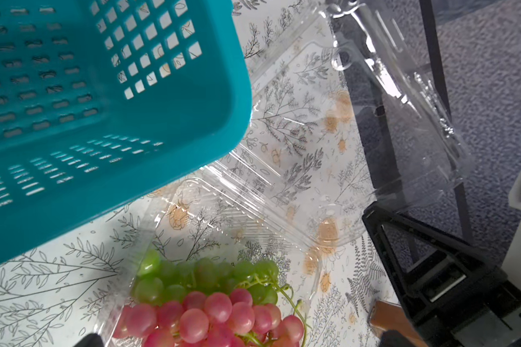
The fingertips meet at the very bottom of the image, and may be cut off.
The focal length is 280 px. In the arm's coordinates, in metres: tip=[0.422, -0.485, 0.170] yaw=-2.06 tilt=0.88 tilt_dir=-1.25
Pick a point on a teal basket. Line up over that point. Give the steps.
Teal basket: at (42, 83)
Going straight down, the gripper lands at: (113, 279)
Error right in the picture ≈ -0.050 m
Error up in the picture ≈ 0.120 m
Picture right, in the arm's axes = (cos(yaw), sin(yaw)) = (cos(-2.06), sin(-2.06)) = (-0.470, -0.883)
Picture up, in the arm's axes = (-sin(yaw), cos(yaw)) = (0.883, -0.470)
Move = error right × picture right + error up × picture up = -0.050 × (-0.470, -0.883) + 0.120 × (0.883, -0.470) = (0.129, -0.012) m
Goal = tip + move = (0.422, -0.485) + (0.129, -0.012) = (0.551, -0.497) m
Distance to move = √(0.129² + (-0.012)²) = 0.130 m
Lined up to begin with (within 0.02 m)? 0.130 ≥ 0.02, so no
